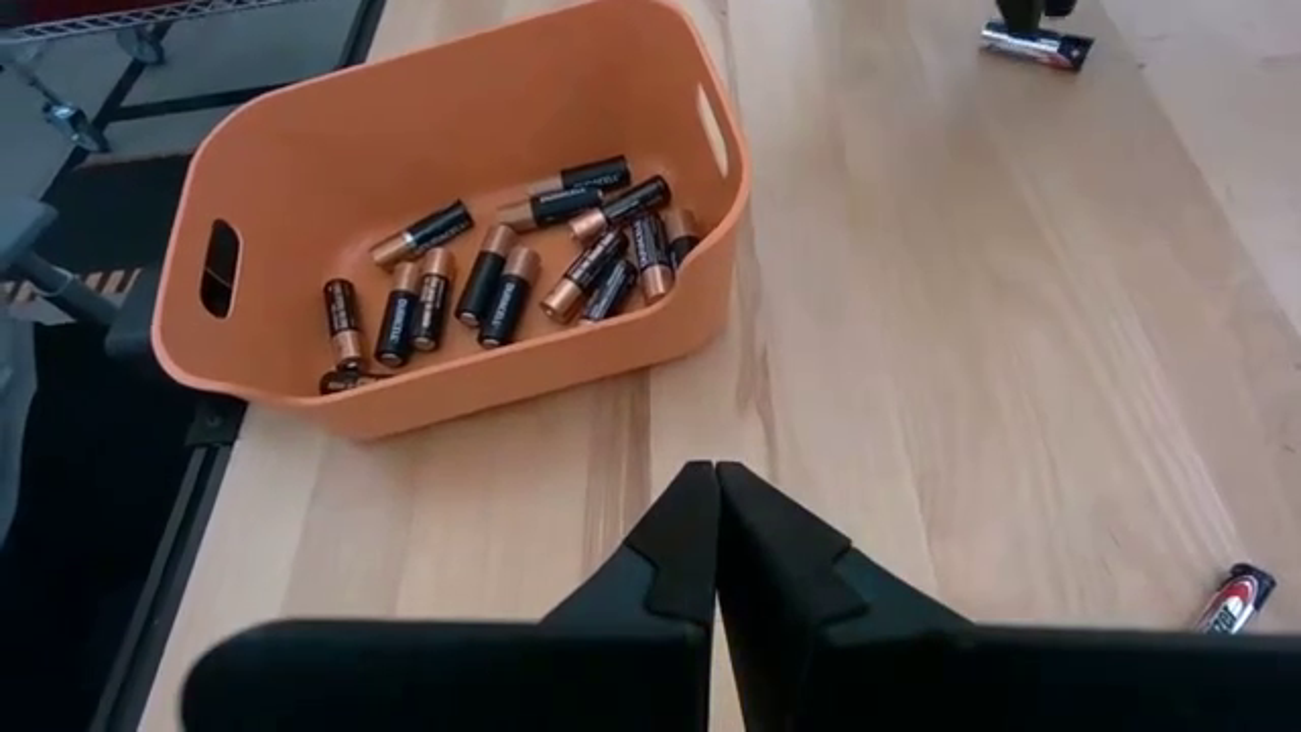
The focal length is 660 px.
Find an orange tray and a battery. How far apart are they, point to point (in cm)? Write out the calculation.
Orange tray: at (440, 125), depth ≈ 28.7 cm
Battery: at (1241, 598), depth ≈ 19.0 cm
Offset across the image ≈ 31.7 cm
Depth offset = 28.7 - 19.0 = 9.7 cm
Straight-line distance = √(offset across the image² + depth offset²) = √(31.7² + 9.7²) = 33.2 cm
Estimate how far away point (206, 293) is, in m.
0.23
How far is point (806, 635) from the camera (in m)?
0.06
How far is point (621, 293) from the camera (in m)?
0.27
